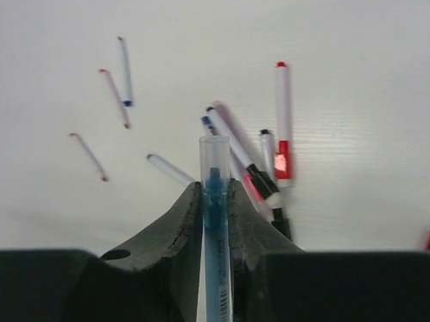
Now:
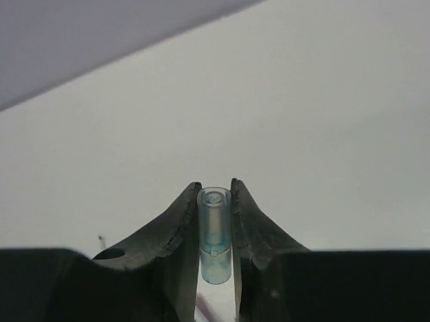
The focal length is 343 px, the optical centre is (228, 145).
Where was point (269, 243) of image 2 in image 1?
on the gripper
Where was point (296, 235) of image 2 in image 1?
[356, 35]
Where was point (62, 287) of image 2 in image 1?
on the gripper
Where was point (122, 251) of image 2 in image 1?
on the gripper
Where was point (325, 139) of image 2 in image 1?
out of view
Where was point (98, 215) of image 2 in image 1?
[122, 9]
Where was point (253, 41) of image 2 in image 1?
out of view
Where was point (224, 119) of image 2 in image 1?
out of view
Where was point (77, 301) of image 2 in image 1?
on the gripper
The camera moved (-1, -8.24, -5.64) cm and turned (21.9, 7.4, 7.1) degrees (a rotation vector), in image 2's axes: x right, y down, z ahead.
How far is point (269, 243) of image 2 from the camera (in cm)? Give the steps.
Same point in image 1: it moves with the camera, so can't triangulate
Depth: about 8.1 cm
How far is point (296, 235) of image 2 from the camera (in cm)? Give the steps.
Same point in image 1: (356, 35)
Lens distortion: small
Corrected for the turn = (356, 35) rotated by (-21.9, -7.4, -7.1) degrees = (297, 160)
Disparity in y = 160 - 235 = -75 px
Pixels from centre = 160 - 145 = 15 px
Depth = (focal length * move down - pixels from centre * move ahead) / disparity = (343 * (-8.24) - 15 * (-5.64)) / (-75) = (-2826.32 - (-84.6)) / (-75) = -2741.72 / (-75) = 36.6 cm
